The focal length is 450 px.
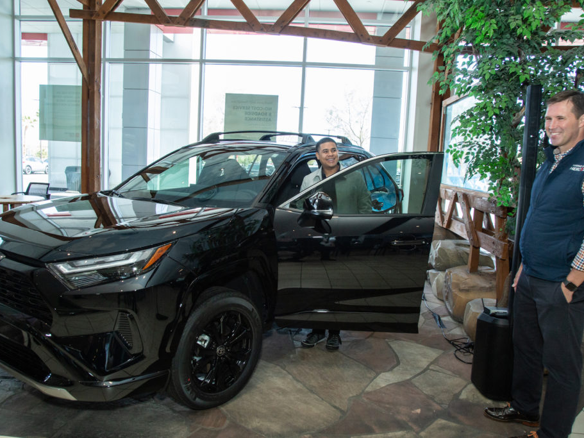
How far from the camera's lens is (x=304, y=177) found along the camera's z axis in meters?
3.38

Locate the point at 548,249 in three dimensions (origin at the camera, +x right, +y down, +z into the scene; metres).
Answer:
(1.24, 0.15, 2.19)

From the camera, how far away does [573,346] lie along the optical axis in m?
2.17

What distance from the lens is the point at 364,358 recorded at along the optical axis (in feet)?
11.1

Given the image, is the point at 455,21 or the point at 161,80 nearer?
the point at 455,21

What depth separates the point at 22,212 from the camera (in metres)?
2.72

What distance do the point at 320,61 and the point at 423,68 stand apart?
2014 millimetres

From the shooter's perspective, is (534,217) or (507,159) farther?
(507,159)

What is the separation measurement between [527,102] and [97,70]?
661 centimetres

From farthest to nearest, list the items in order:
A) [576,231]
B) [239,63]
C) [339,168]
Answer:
[239,63]
[339,168]
[576,231]

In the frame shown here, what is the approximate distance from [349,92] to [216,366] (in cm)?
763

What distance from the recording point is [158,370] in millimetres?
2210

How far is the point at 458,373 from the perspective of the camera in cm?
322

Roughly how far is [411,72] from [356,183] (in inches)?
267

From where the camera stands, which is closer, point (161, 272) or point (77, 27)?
point (161, 272)

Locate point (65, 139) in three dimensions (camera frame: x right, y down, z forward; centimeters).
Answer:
(-481, -168, 962)

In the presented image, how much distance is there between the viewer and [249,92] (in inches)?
365

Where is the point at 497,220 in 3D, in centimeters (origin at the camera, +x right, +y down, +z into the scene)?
(194, 1, 429)

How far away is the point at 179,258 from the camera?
2.25 metres

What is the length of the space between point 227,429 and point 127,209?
1386 millimetres

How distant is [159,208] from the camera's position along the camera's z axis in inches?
109

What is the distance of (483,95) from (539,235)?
176cm

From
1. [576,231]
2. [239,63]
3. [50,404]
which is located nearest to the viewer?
[576,231]
